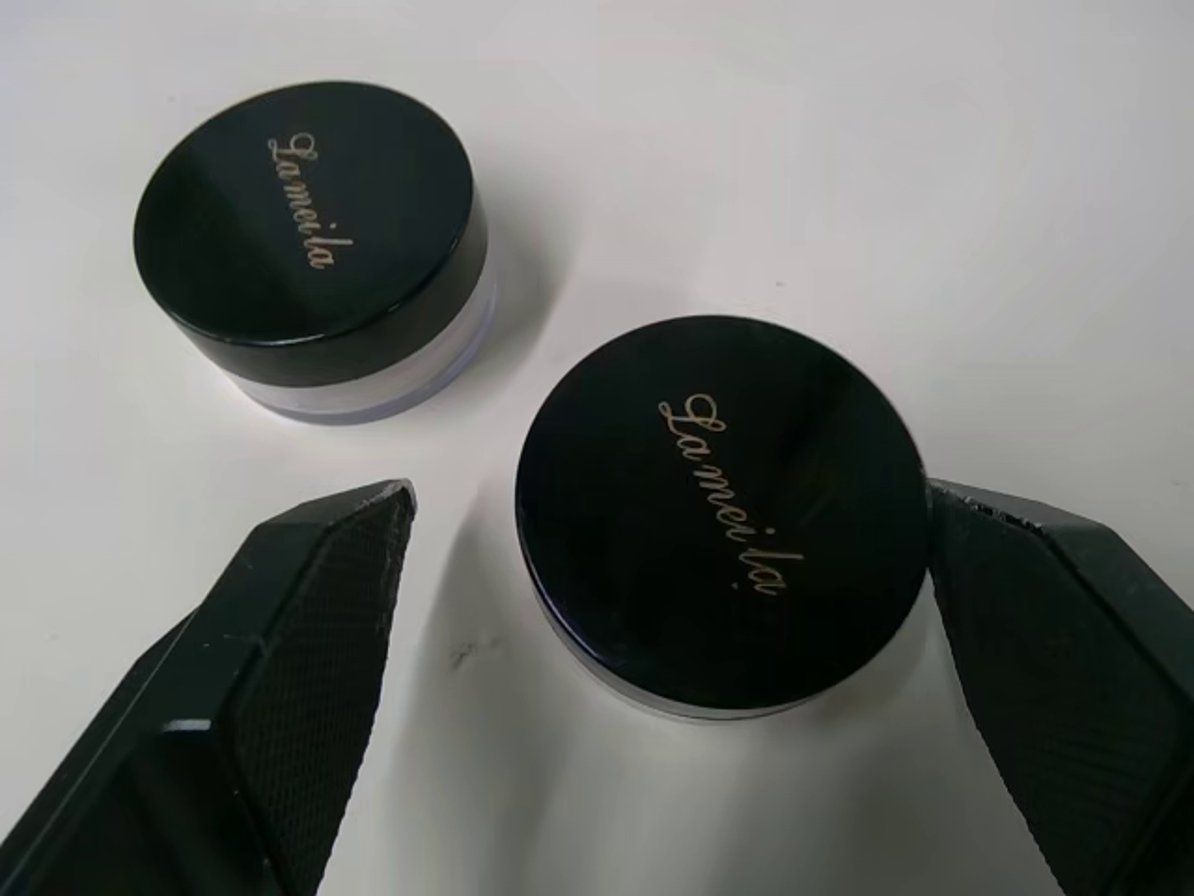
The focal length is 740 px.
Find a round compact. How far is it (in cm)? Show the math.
Location: (722, 495)
Endpoints: (653, 325), (795, 703)
Size in pixels = sqrt((795 - 653)^2 + (703 - 325)^2) = 404 px
True size: about 4.8 cm
Depth = focal length * true size / size in pixels = 740 * 4.8 / 404 = 8.8 cm
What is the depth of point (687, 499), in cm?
8.8
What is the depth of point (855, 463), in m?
0.090
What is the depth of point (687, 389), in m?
0.091
